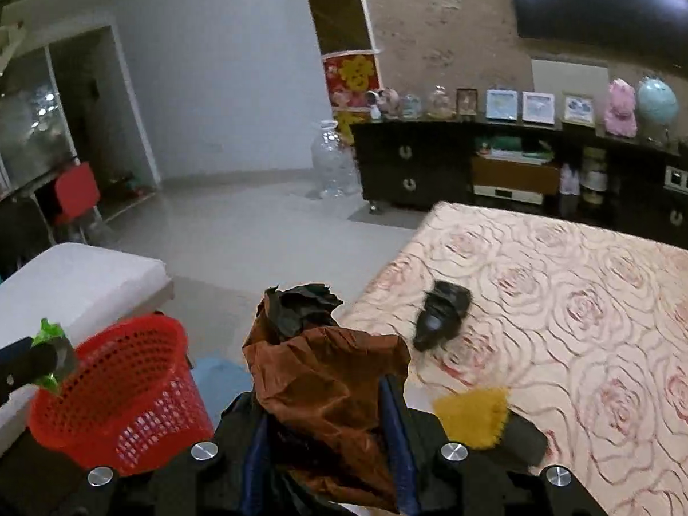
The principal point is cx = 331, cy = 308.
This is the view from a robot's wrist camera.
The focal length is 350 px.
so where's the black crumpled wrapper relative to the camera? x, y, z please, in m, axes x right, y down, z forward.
[0.107, 0.012, 0.334]
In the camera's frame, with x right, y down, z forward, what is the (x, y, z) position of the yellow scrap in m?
[0.094, 0.073, 0.209]
